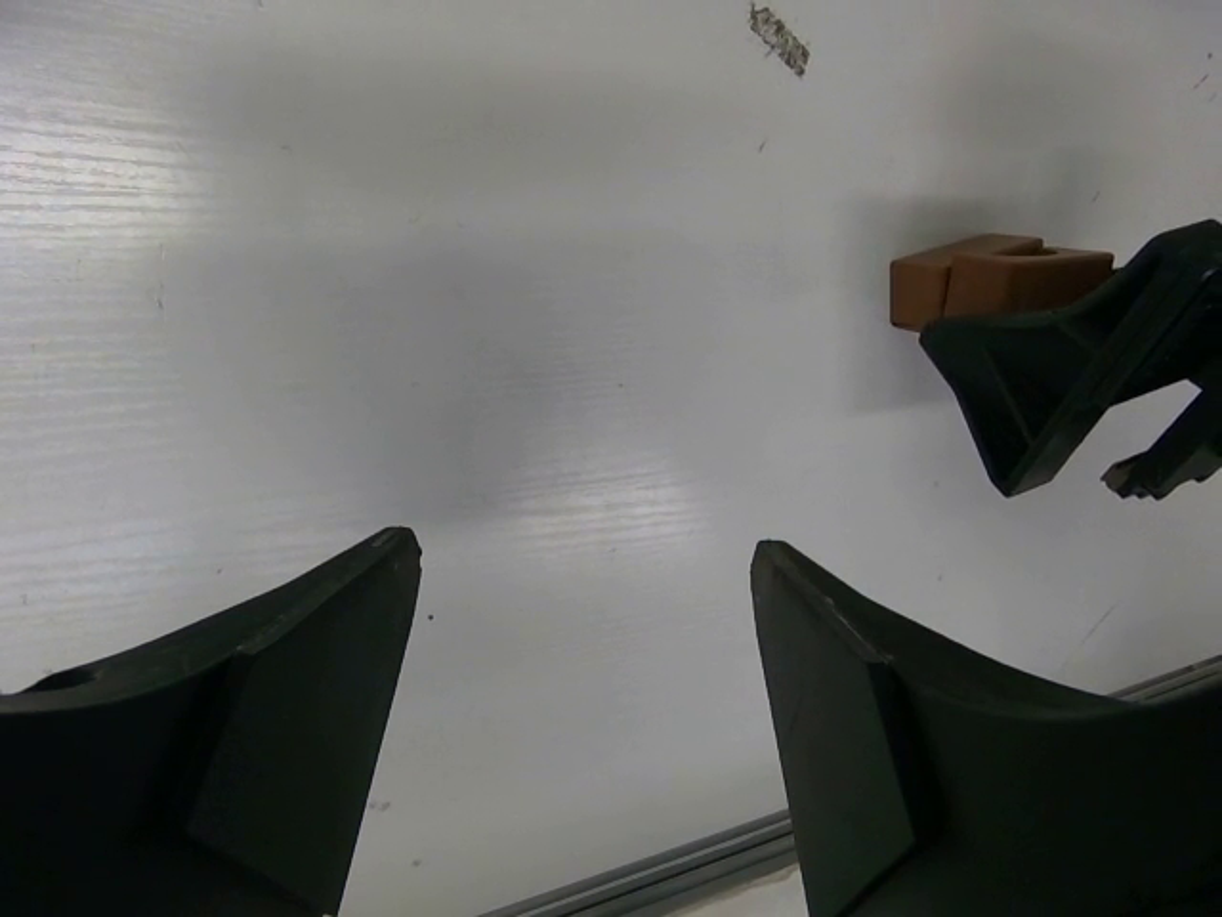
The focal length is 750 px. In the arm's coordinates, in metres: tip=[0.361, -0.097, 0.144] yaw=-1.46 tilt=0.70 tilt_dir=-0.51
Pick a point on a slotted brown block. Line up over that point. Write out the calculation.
Slotted brown block: pixel (919, 276)
Where the gripper would land: (430, 401)
Error right in the image: about 0.206 m
Error up in the image: about 0.037 m
Image right, in the arm's axes = (cos(yaw), sin(yaw)) = (cos(-1.46), sin(-1.46)) = (0.111, -0.994)
Image up, in the arm's axes = (-sin(yaw), cos(yaw)) = (0.994, 0.111)
Move = error right * image right + error up * image up = 0.206 * (0.111, -0.994) + 0.037 * (0.994, 0.111) = (0.060, -0.201) m
Target = tip + move = (0.361, -0.097) + (0.060, -0.201) = (0.421, -0.298) m
Length of the move = sqrt(0.060^2 + (-0.201)^2) = 0.210 m
Lined up to begin with (within 0.02 m)? 0.210 >= 0.02, so no
